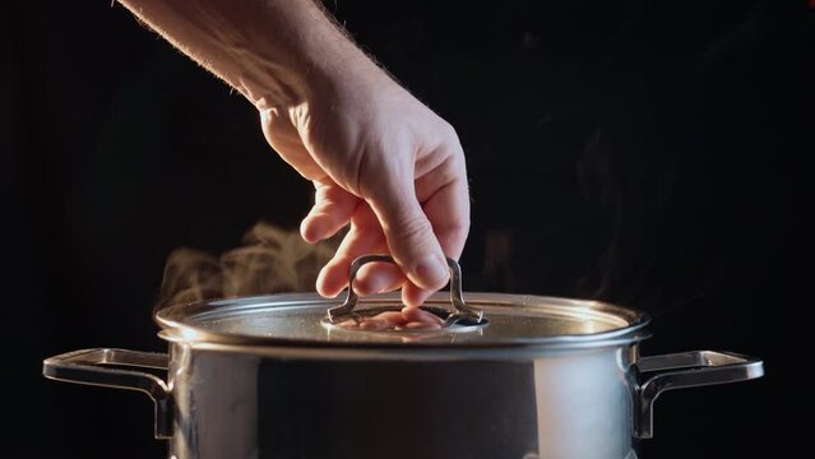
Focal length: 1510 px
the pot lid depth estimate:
80.0 centimeters.
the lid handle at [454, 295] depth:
80.1 centimeters.
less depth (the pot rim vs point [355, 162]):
The pot rim.
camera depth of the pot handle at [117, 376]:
75.7 centimeters.
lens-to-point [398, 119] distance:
85.4 centimeters.
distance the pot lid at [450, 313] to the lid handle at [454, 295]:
1.0 centimeters.
